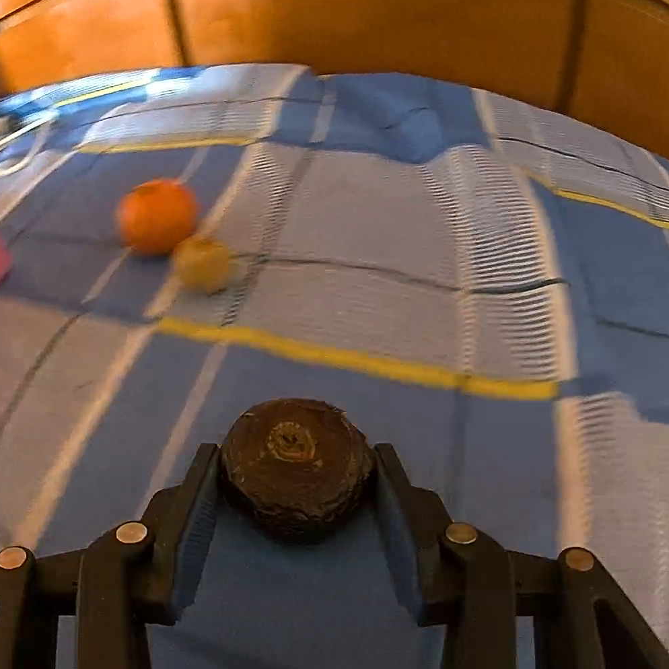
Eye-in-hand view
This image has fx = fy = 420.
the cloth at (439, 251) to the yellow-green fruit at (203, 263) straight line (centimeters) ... 11
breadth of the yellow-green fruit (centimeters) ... 3
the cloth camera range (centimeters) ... 18
